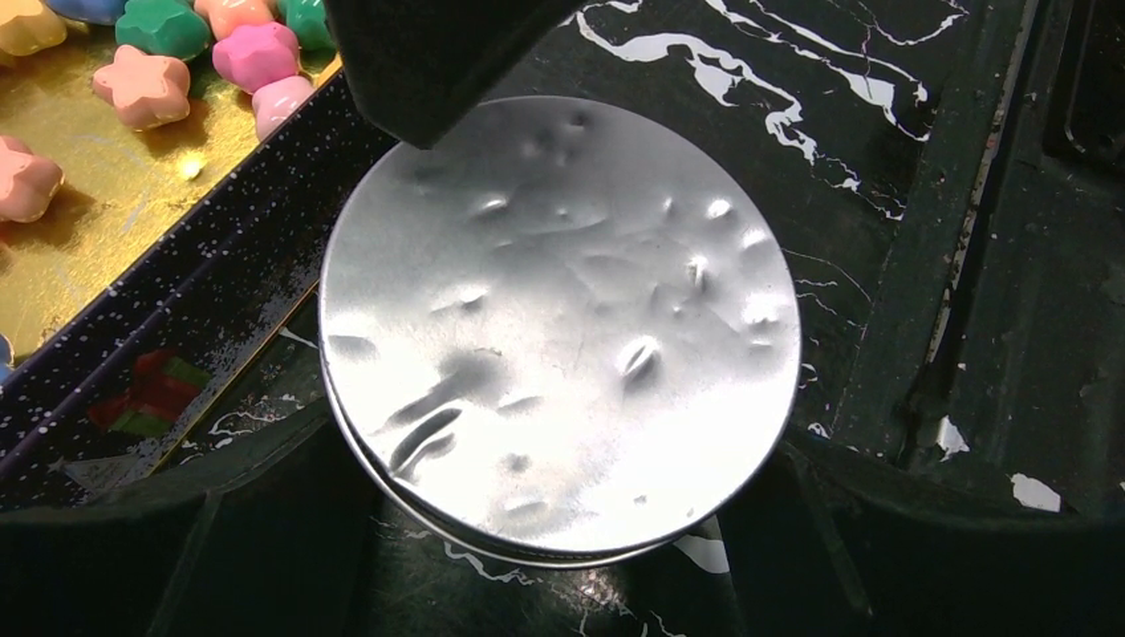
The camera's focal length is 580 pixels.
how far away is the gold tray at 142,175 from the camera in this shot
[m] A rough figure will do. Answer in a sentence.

From the lens, the gold tray at 142,175 is about 0.16m away.

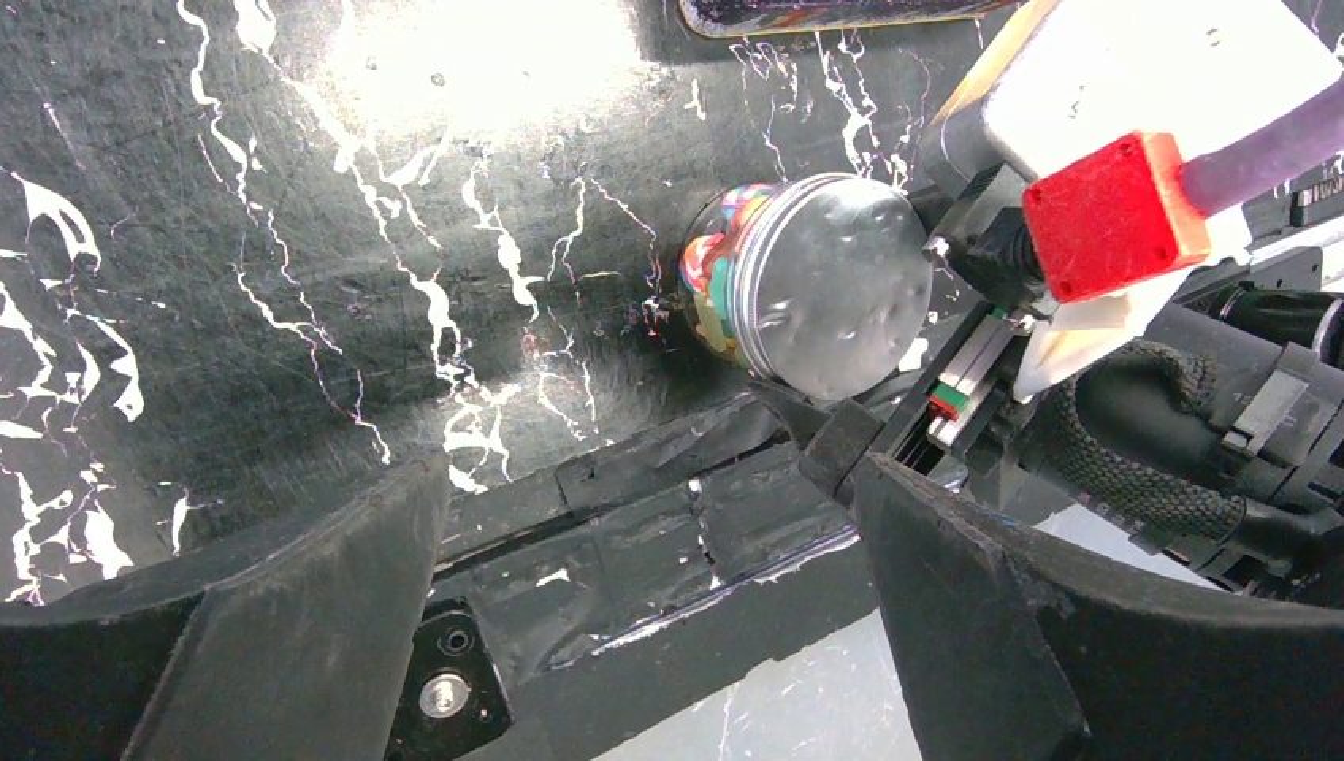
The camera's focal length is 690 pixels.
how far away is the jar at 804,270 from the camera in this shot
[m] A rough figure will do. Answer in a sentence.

From the lens, the jar at 804,270 is about 0.24m away.

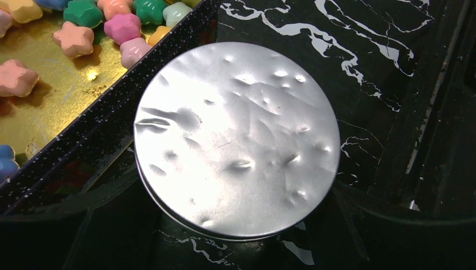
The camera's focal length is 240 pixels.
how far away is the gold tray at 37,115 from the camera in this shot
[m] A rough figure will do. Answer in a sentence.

From the lens, the gold tray at 37,115 is about 0.15m away.

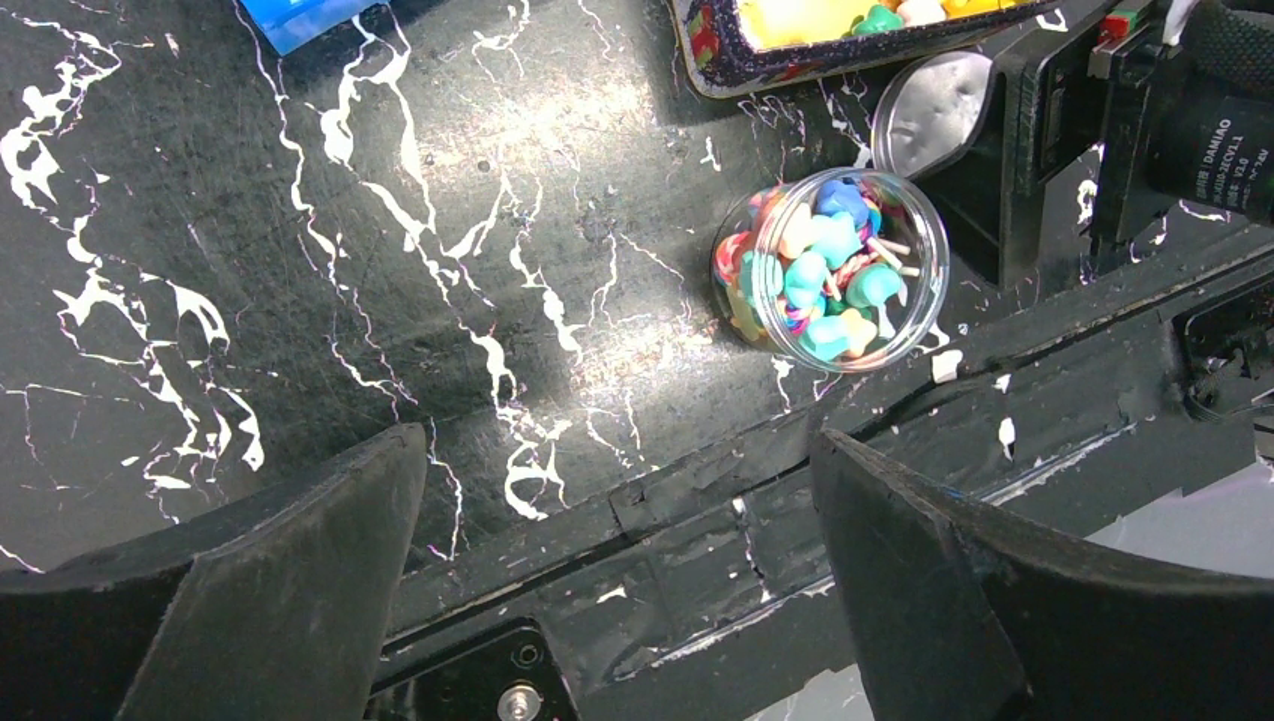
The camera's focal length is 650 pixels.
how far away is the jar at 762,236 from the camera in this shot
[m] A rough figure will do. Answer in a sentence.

From the lens, the jar at 762,236 is about 0.26m away.

